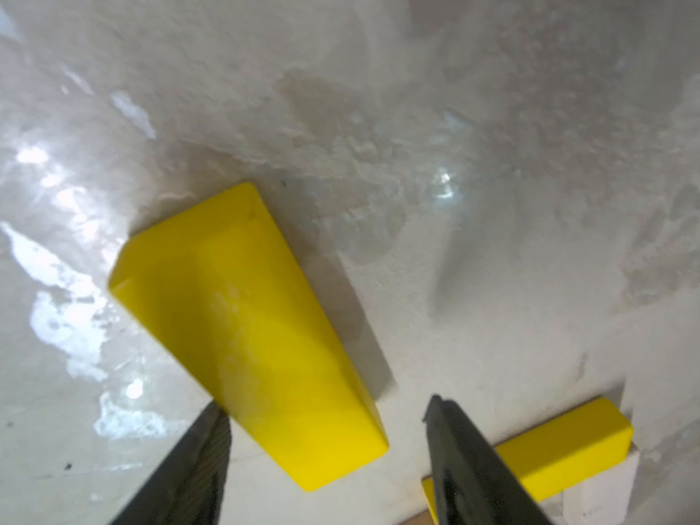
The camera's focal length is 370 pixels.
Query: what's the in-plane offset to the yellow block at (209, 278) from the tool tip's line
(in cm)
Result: Move the gripper 2.4 centimeters left and 4.7 centimeters up.
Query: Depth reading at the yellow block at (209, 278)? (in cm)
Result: Approximately 6.8 centimeters.
